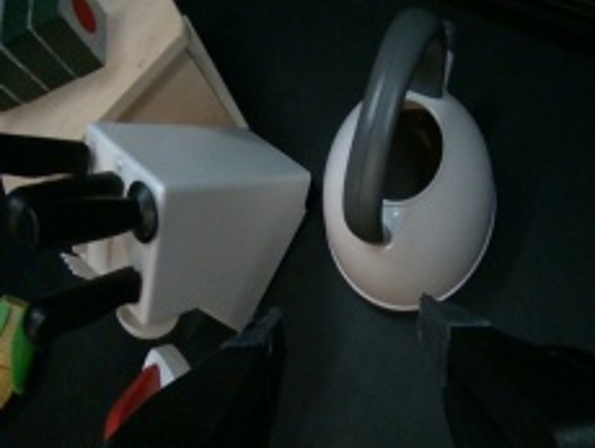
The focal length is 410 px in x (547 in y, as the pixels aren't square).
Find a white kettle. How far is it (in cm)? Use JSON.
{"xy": [410, 200], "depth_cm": 24.0}
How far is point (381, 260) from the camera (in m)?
0.255
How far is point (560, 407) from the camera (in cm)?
7.7
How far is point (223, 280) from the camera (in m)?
0.273
